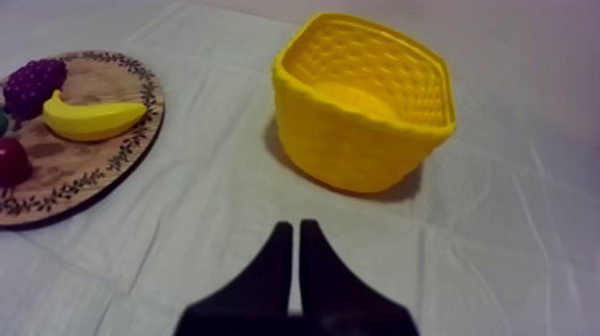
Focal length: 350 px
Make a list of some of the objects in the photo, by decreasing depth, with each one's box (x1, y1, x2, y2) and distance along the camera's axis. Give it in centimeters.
yellow basket: [272, 13, 455, 193]; 46.6 cm
yellow toy banana: [43, 90, 146, 141]; 30.1 cm
purple toy grapes: [4, 59, 67, 121]; 29.9 cm
round wooden board: [0, 51, 164, 229]; 27.9 cm

